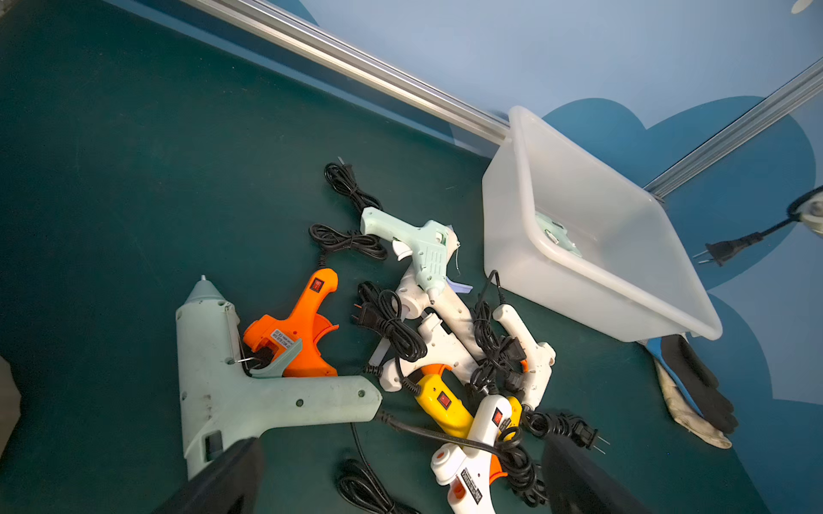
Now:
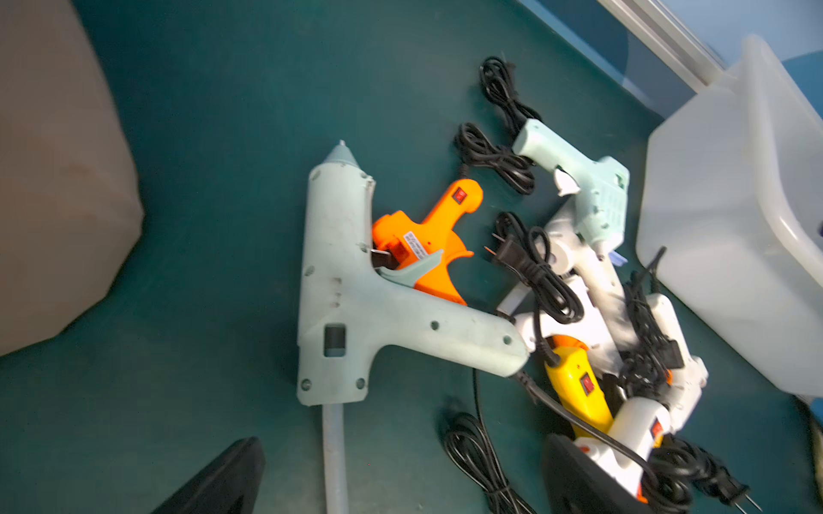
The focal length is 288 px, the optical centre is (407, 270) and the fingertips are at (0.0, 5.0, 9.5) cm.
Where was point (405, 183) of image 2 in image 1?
[274, 284]
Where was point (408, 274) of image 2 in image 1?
[276, 366]
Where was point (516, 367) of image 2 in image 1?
[373, 411]
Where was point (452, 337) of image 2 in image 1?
[316, 407]
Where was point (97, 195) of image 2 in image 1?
out of view
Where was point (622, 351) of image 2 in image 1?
[478, 360]
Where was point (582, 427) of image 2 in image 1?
[438, 438]
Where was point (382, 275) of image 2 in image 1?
[252, 375]
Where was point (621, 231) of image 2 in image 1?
[443, 278]
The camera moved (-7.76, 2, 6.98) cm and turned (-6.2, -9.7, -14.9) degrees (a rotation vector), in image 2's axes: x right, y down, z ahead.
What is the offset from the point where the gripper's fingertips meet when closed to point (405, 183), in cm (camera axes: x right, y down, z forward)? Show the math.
In image 1: (274, 284)
Lens distortion: small
With the camera's turn undone = (274, 284) rotated by (6.2, 9.7, 14.9) degrees = (333, 226)
Disparity in x = 333 - 405 = -72 px
Pixels from centre = 333 - 407 = -74 px
Depth = (focal length * move right - pixels from centre * move ahead) / disparity = (288 * (-7.76) - (-74) * 6.98) / (-72) = (-2234.88 - (-516.52)) / (-72) = -1718.36 / (-72) = 23.9 cm
Right of the camera ≈ -0.1 cm
Down from the camera ≈ -6.7 cm
From the fingertips = (right, down, depth) - fingertips = (-0.1, -6.7, 23.9) - (0.0, 5.0, 9.5) = (-0.1, -11.7, 14.4) cm
Between the fingers? no
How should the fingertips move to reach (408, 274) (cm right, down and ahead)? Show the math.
In image 1: (276, 366)
Lens distortion: small
With the camera's turn undone = (276, 366) rotated by (6.2, 9.7, 14.9) degrees = (319, 300)
Disparity in x = 319 - 408 = -89 px
Pixels from centre = 319 - 407 = -88 px
Depth = (focal length * move right - pixels from centre * move ahead) / disparity = (288 * (-7.76) - (-88) * 6.98) / (-89) = (-2234.88 - (-614.24)) / (-89) = -1620.64 / (-89) = 18.2 cm
Right of the camera = (x - centre x) * depth / focal length = (408 - 407) * 18.2 / 288 = 0.1 cm
Down from the camera = (y - centre y) * depth / focal length = (274 - 270) * 18.2 / 288 = 0.3 cm
From the fingertips = (right, down, depth) - fingertips = (0.1, 0.3, 18.2) - (0.0, 5.0, 9.5) = (0.1, -4.7, 8.7) cm
Between the fingers? no
